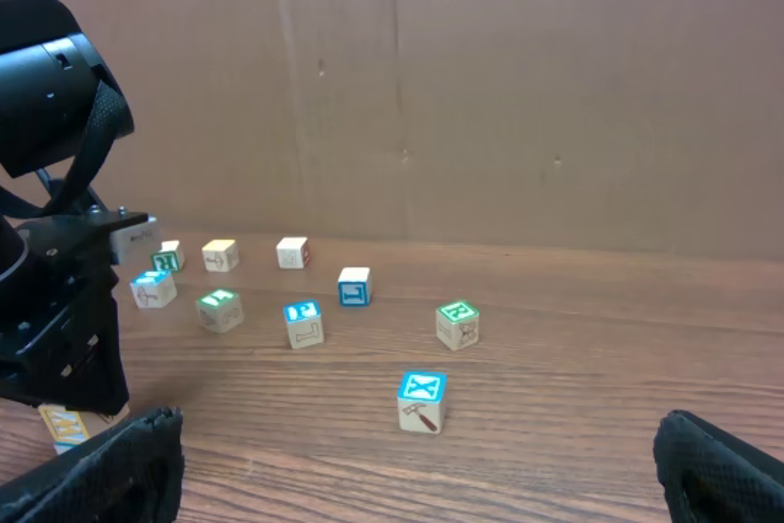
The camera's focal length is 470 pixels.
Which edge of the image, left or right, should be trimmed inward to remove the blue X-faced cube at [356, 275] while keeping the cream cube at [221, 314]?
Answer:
right
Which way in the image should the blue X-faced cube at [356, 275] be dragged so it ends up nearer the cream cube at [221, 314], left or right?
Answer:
left
